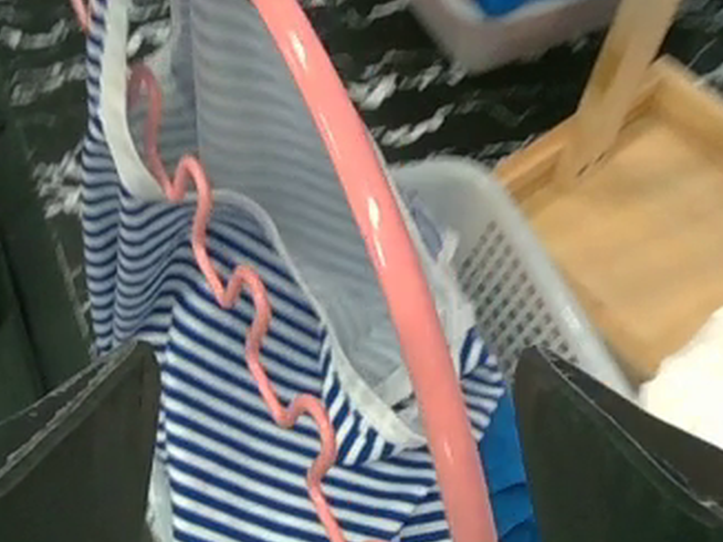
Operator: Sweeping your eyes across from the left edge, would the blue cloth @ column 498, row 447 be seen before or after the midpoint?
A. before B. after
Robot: B
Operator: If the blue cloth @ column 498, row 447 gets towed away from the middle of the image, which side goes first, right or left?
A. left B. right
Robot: B
